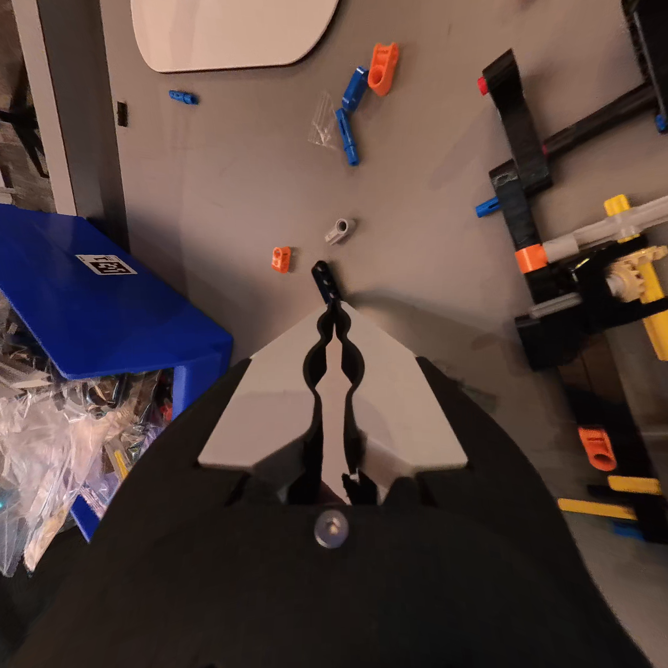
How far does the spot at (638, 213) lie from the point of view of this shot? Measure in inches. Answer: About 3.3 in
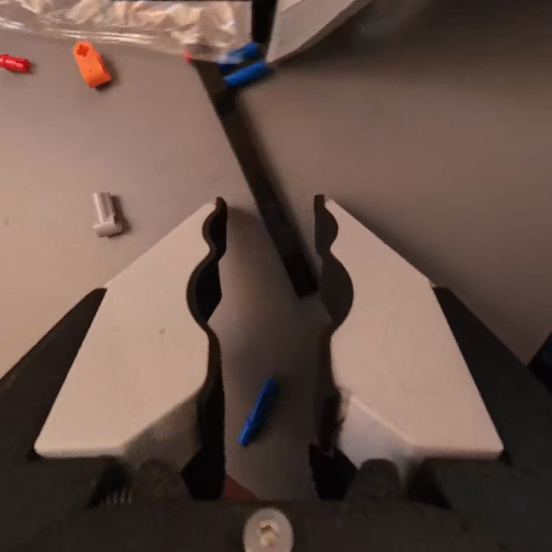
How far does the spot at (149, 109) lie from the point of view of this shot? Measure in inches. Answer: About 6.2 in
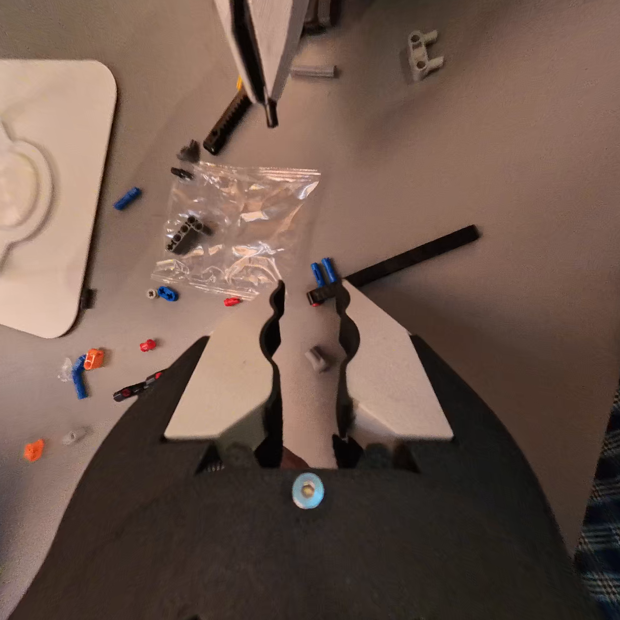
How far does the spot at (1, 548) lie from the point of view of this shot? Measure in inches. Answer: About 9.0 in
